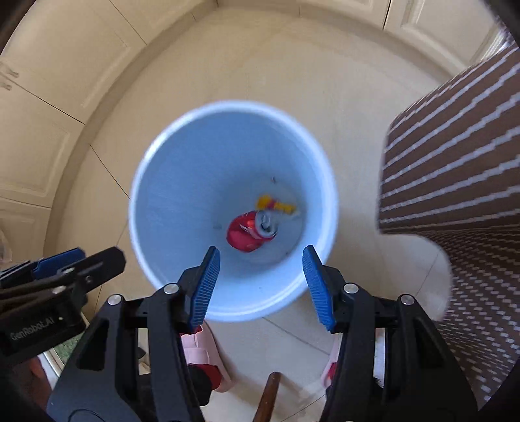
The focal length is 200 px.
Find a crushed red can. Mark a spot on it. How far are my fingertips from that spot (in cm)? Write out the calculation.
Where the fingertips would meet: pixel (262, 255), depth: about 12.9 cm
Crushed red can: pixel (252, 229), depth: about 39.2 cm
Forward = object depth - fingertip depth = 39.2 - 12.9 = 26.3 cm
Right of the fingertips: about -1.8 cm
Down from the fingertips: about 2.1 cm
Total distance = sqrt(forward^2 + right^2 + down^2) = sqrt(26.3^2 + (-1.8)^2 + 2.1^2) = 26.4 cm
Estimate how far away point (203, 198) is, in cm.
35.4
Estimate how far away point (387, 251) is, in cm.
39.8
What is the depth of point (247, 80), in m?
0.526
